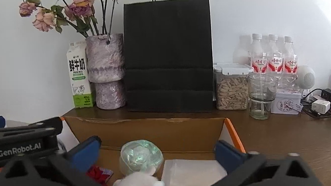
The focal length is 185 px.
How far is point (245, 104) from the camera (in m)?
0.502
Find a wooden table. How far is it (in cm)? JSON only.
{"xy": [293, 141], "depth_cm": 31.4}
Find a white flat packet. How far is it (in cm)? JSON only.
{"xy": [191, 171], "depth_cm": 22.6}
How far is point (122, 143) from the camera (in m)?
0.353
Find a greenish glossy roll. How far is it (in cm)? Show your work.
Pixel: (141, 156)
Edges: (119, 158), (163, 155)
Apparent span = sqrt((163 - 119)^2 + (158 - 155)^2) = 44 px
Actual span: about 6.4 cm
Distance from the camera = focal length * actual span / apparent span = 185 * 6.4 / 44 = 26.9 cm
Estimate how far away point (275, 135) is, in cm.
35.4
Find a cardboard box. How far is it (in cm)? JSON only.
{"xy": [147, 134], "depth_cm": 33.7}
